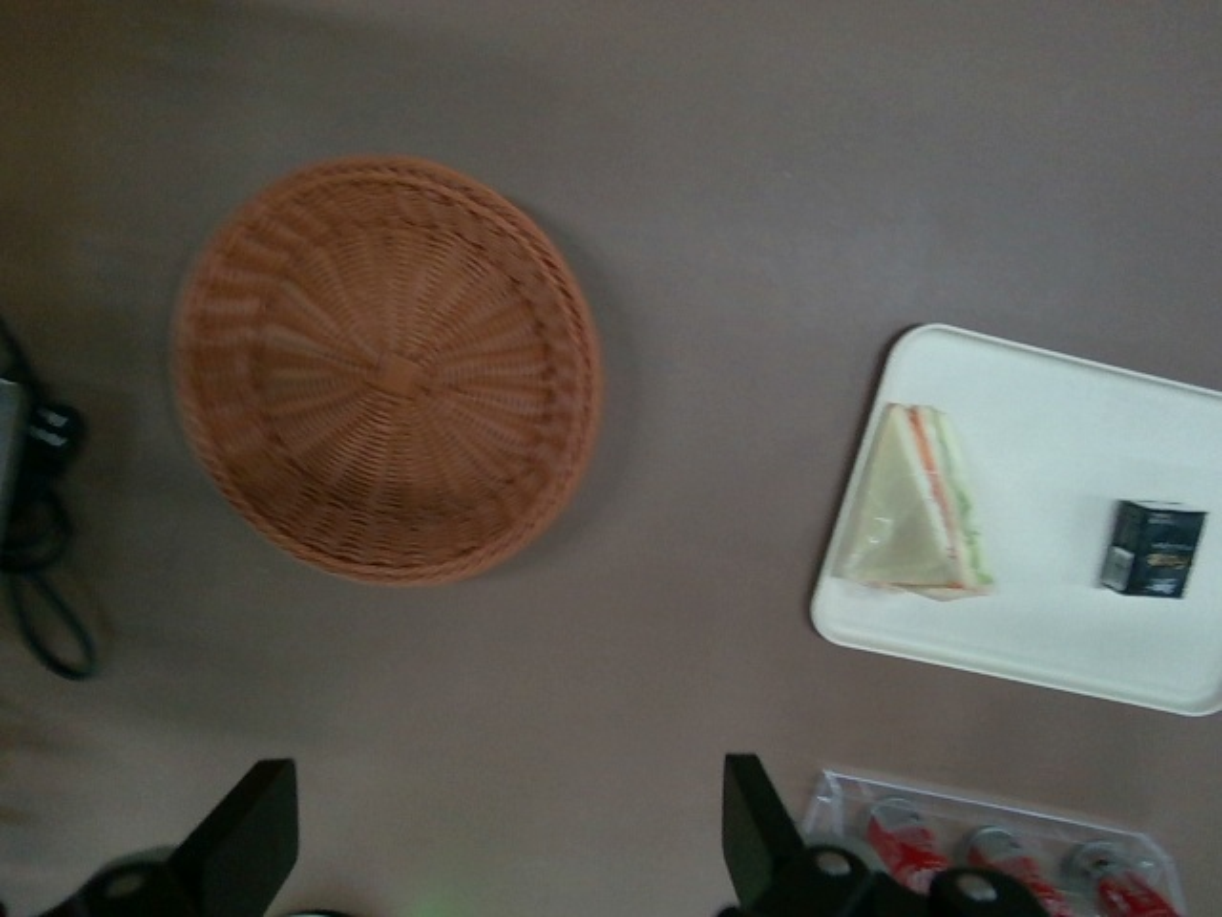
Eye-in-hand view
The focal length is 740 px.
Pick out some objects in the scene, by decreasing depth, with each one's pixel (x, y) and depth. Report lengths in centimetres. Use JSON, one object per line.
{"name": "clear plastic bin", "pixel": [841, 805], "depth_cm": 65.1}
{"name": "wrapped sandwich", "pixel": [911, 528], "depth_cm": 58.6}
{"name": "white tray", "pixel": [1053, 442], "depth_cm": 57.7}
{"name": "small black box", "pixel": [1152, 549], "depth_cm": 56.9}
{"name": "brown wicker basket", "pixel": [386, 367], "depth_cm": 54.7}

